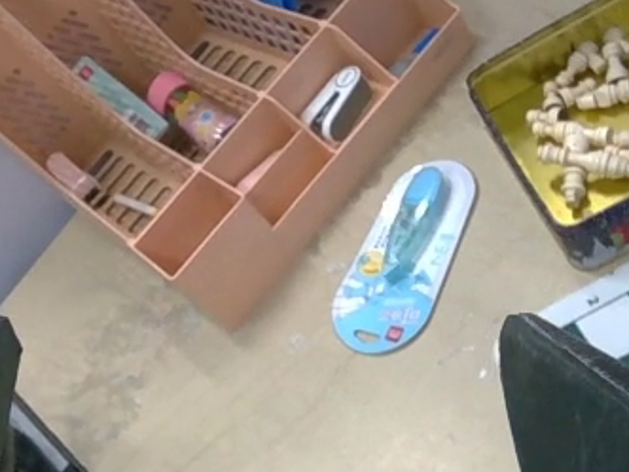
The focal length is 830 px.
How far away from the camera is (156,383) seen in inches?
26.63

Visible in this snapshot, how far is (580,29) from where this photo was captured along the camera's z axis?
63.4 centimetres

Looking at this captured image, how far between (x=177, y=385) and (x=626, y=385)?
58.8cm

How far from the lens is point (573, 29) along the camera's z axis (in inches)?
24.89

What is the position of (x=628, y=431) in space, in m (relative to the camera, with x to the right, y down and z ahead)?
(0.037, 0.023, 0.099)

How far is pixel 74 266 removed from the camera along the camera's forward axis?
0.810 m

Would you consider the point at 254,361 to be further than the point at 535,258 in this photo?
Yes

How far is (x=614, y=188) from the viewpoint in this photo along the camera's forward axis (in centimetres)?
57.9

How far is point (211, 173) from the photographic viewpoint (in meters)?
0.642

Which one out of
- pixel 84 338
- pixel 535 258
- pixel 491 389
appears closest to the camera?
pixel 491 389

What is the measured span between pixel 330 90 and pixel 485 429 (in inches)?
12.04

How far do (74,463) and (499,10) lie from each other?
0.530m

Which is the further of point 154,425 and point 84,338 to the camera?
point 84,338

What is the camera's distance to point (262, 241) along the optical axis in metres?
0.647

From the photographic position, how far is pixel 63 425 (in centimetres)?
70.1

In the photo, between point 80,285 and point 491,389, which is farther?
point 80,285

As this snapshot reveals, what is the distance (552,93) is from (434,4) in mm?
136

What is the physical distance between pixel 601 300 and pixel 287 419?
233 mm

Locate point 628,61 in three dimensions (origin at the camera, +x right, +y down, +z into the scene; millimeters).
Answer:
(234, -130, 630)

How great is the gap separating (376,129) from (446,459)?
277 millimetres

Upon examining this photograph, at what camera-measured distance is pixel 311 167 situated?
67.2 centimetres

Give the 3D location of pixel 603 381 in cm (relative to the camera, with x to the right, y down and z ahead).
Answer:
(3.8, 1.9, 10.9)

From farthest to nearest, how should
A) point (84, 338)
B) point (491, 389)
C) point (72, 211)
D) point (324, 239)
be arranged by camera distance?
point (72, 211)
point (84, 338)
point (324, 239)
point (491, 389)
